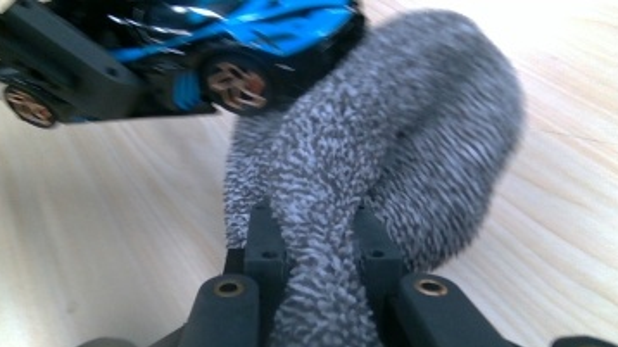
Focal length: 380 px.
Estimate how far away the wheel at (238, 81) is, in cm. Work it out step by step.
Physical size ≈ 1.7 cm
Edge pixels: (238, 56), (238, 113)
Size in the image = 113 - 56 = 57 px
Distance from the camera = focal length × physical size / size in the image = 380 × 1.7 / 57 = 11.3 cm
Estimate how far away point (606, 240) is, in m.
0.167
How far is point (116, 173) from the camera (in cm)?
22.9
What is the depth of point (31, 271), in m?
0.203
